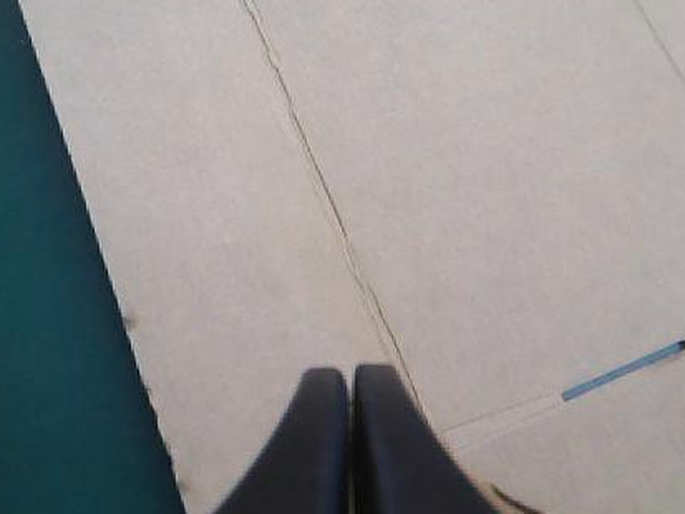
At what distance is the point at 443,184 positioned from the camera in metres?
0.367

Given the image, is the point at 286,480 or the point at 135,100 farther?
the point at 135,100

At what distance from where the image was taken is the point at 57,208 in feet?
1.164

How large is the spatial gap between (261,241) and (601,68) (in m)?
0.181

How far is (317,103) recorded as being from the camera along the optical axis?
1.218 ft

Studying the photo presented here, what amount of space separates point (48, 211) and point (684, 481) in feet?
0.947

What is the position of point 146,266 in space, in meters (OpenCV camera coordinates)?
(-0.082, 0.004, 0.346)

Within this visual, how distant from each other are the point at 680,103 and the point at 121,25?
0.263 metres

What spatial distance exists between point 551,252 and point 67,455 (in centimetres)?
21.9

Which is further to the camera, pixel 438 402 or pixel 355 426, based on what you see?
pixel 438 402

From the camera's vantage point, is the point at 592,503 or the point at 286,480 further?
the point at 592,503

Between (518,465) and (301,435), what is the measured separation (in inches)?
10.46

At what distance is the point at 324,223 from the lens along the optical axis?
0.359 metres

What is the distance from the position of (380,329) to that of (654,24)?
20.2cm

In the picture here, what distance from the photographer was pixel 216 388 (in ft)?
1.108

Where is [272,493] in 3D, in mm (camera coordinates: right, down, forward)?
(-7, 24, 84)

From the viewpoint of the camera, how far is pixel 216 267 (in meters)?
0.349

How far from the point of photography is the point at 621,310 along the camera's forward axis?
360 millimetres

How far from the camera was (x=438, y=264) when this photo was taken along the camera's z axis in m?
0.361

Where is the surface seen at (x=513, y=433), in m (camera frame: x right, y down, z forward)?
(0.071, 0.073, 0.345)

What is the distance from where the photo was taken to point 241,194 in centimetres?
35.8
